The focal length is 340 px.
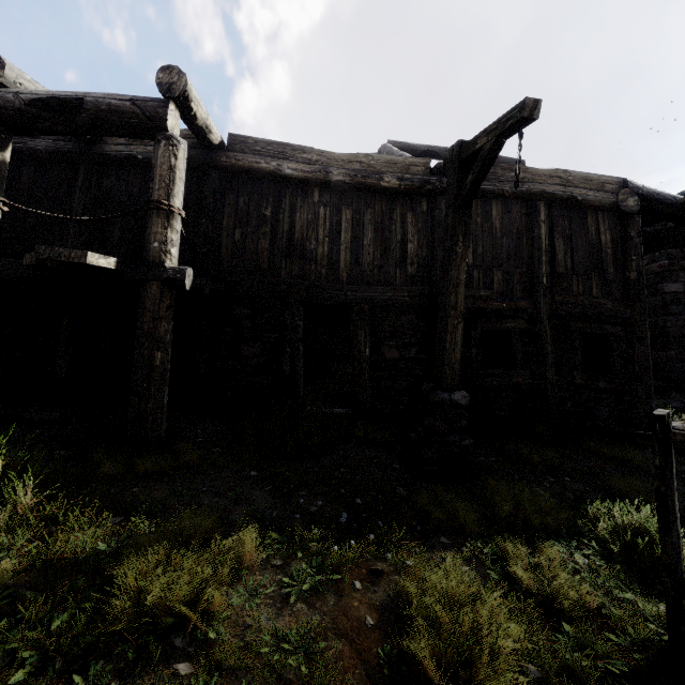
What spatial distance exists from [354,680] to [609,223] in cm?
983

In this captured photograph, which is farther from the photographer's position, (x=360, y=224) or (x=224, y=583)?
(x=360, y=224)

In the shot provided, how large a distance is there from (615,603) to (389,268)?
5.97m

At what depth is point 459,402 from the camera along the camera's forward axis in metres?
5.09

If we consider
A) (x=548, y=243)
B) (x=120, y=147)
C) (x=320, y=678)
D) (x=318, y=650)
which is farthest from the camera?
(x=548, y=243)

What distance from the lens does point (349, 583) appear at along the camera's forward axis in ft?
9.42

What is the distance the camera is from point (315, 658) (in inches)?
85.7

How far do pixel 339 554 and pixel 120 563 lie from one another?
1710 millimetres

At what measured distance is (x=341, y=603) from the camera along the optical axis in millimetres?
2672

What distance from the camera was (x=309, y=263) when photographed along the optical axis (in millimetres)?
7086

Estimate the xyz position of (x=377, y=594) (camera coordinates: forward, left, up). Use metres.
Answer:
(2.80, -0.28, -2.06)

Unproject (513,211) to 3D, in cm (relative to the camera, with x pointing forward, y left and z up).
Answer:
(773, -385, 296)

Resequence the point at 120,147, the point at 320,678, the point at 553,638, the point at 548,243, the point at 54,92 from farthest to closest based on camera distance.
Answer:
the point at 548,243, the point at 120,147, the point at 54,92, the point at 553,638, the point at 320,678

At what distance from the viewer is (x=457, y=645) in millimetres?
2348

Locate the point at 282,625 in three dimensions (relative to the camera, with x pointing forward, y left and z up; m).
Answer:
(2.42, 0.43, -2.00)

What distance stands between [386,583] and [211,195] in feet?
22.7

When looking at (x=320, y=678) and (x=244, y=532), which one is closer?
(x=320, y=678)

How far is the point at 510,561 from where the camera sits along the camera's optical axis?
3.14 metres

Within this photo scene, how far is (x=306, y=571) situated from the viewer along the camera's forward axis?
2.86 meters

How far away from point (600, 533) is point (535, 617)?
194 centimetres

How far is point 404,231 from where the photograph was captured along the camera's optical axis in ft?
24.2

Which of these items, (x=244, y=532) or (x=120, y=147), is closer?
(x=244, y=532)

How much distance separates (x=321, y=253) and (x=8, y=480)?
572cm
